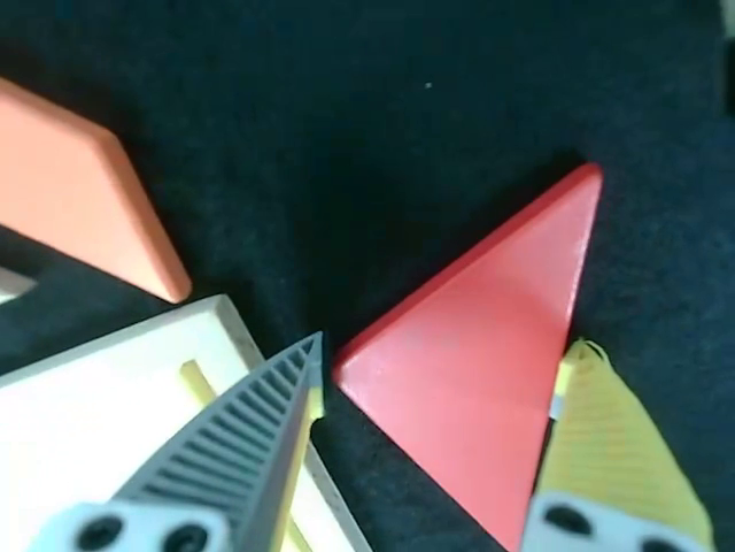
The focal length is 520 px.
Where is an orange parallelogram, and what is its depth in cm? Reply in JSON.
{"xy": [69, 183], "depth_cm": 10.0}
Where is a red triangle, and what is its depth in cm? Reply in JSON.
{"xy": [484, 309], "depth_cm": 10.7}
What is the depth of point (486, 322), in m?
0.109
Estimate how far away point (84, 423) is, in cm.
13.1
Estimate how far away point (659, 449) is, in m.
0.086
